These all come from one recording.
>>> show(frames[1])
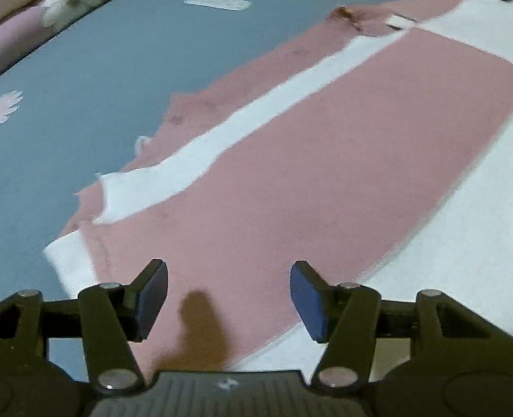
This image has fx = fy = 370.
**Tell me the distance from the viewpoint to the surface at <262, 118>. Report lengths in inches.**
11.1 inches

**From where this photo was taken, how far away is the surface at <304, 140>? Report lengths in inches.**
10.1 inches

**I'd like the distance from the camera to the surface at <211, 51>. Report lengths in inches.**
15.7 inches

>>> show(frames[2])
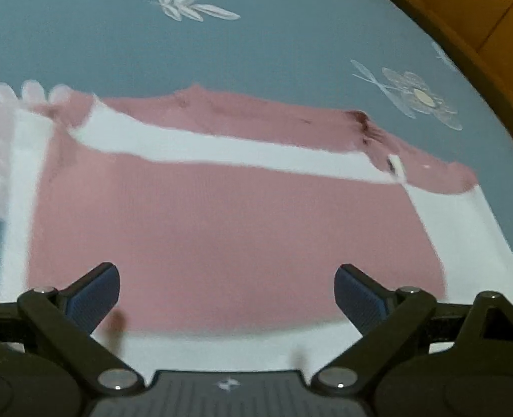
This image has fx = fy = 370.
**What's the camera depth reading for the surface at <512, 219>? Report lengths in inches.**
18.2 inches

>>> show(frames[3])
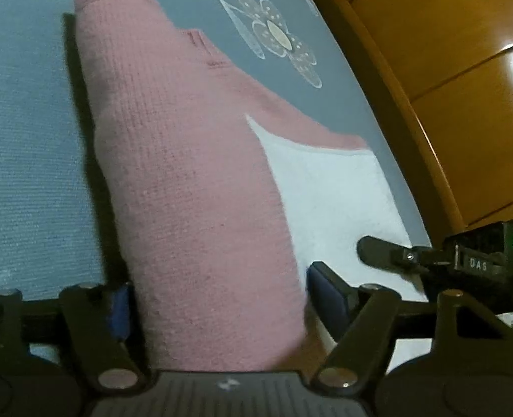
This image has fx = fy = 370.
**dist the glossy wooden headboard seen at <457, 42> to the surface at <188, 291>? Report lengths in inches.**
28.9 inches

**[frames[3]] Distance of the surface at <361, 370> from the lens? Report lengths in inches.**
2.6 inches

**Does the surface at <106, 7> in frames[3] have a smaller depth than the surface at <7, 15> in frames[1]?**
Yes

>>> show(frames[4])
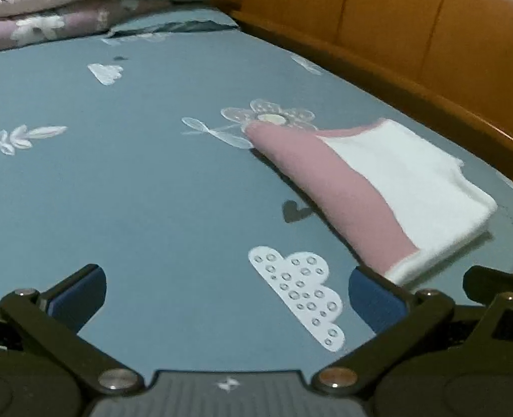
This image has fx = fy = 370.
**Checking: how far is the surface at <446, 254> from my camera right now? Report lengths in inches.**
15.2 inches

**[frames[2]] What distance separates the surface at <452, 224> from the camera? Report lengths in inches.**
13.7 inches

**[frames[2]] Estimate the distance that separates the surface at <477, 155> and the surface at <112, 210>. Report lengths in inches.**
21.9 inches

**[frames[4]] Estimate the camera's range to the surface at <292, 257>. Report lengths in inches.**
15.2 inches

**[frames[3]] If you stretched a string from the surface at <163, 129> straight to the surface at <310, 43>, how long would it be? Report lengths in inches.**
18.8 inches

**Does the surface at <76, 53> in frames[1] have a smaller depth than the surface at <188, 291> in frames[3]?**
No

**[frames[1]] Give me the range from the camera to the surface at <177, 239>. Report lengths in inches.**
8.8 inches

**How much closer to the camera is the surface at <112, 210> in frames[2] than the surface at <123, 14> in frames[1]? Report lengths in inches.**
15.7 inches

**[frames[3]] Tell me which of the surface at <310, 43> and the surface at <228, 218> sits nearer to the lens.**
The surface at <228, 218>

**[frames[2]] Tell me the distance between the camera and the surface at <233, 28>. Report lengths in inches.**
17.4 inches

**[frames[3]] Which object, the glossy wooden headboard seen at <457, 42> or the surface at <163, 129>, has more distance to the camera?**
The glossy wooden headboard seen at <457, 42>

